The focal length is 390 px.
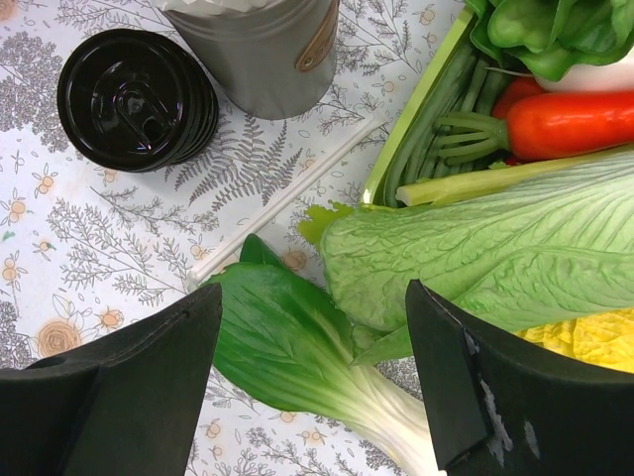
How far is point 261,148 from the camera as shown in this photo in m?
0.338

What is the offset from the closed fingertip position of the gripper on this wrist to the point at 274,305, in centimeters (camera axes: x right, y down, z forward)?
(-2.8, 2.5, 12.4)

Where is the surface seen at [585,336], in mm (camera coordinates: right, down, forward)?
(151, 53, 217)

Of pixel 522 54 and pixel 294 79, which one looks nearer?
pixel 522 54

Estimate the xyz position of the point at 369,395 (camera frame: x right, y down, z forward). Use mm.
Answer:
(38, 112, 284)

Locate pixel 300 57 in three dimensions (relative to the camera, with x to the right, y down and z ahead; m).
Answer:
(-0.010, -0.115, 0.240)

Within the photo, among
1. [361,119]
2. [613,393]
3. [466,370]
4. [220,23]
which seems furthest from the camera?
[361,119]

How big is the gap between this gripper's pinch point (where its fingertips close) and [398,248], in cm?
7.0

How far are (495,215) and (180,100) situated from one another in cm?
20.0

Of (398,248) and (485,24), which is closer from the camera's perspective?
(398,248)

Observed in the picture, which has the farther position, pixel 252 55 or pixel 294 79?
pixel 294 79

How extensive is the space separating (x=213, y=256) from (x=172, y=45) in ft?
0.543

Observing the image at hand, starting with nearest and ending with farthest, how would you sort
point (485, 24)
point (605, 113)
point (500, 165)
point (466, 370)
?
point (466, 370), point (605, 113), point (485, 24), point (500, 165)

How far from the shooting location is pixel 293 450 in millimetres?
339

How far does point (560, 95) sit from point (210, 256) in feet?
0.925

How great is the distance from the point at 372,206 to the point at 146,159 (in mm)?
151

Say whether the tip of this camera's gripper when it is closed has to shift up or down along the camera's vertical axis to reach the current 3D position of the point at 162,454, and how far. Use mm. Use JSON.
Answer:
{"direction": "down", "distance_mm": 33}

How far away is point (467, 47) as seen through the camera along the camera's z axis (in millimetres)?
265

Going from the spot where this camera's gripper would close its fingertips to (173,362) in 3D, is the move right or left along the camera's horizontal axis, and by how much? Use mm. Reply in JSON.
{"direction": "left", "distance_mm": 36}

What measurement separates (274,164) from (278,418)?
0.730 feet

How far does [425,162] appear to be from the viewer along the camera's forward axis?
1.026 ft

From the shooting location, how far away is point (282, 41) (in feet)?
0.701

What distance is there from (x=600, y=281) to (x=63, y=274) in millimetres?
399

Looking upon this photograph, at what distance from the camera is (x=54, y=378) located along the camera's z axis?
0.059m

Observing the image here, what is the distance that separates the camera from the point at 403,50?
0.330 m

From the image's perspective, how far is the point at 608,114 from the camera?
0.218 m

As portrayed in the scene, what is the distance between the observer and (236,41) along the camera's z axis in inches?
7.98
